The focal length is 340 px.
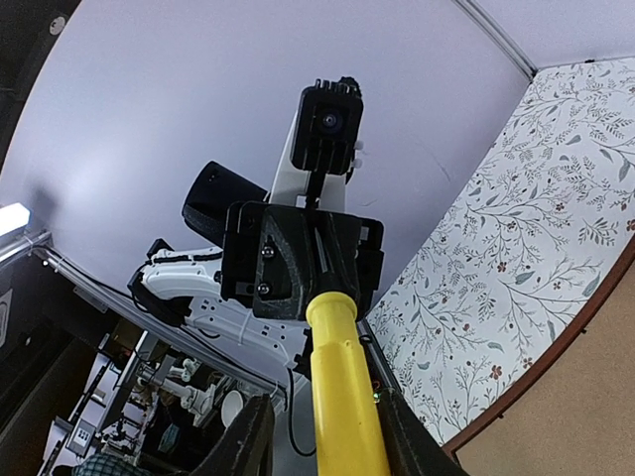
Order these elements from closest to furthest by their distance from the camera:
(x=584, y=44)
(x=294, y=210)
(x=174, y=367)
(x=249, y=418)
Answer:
(x=249, y=418), (x=294, y=210), (x=584, y=44), (x=174, y=367)

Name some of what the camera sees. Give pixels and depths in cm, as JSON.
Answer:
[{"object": "brown backing board", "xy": [585, 416], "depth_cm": 22.2}, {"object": "yellow stick", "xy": [342, 397], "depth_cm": 8.0}, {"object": "pale purple wall", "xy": [179, 89], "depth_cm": 59.3}, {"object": "flowered cloth", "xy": [516, 208], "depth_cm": 48.7}]

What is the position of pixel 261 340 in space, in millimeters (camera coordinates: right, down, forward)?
(-90, 163, 507)

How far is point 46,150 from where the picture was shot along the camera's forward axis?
57.4 cm

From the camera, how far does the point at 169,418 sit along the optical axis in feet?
9.35

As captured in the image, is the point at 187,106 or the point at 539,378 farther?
the point at 187,106

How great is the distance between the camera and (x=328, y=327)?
0.349 feet

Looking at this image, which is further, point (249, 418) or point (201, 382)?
point (201, 382)

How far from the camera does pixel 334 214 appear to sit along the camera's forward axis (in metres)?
0.19

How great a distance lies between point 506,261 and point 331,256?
1.328ft

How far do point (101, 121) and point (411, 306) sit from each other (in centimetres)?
72.8

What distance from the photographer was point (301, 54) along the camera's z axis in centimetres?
60.7

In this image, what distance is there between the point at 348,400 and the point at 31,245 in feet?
2.64

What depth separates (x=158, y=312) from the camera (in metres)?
0.49

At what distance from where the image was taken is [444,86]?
2.174ft

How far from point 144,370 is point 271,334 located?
56.8 cm

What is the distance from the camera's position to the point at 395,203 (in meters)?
0.72

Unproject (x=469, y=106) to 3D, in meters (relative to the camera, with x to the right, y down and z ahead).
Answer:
(0.345, -0.297, 0.683)
